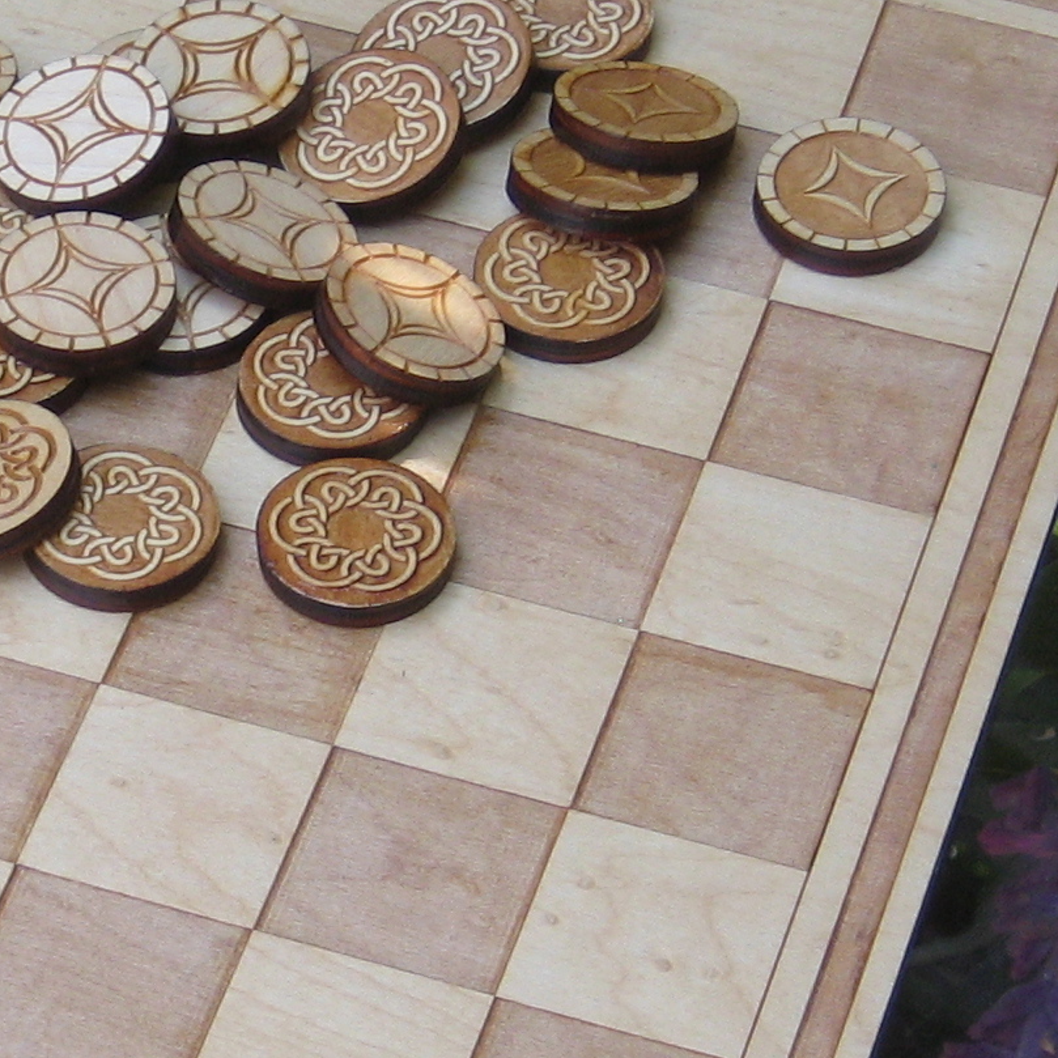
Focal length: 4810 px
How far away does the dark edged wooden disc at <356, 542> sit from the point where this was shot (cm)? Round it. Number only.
82
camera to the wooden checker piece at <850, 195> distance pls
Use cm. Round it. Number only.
86
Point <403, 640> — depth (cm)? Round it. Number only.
82
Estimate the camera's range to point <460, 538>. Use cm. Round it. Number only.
84
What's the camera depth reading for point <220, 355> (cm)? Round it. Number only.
86
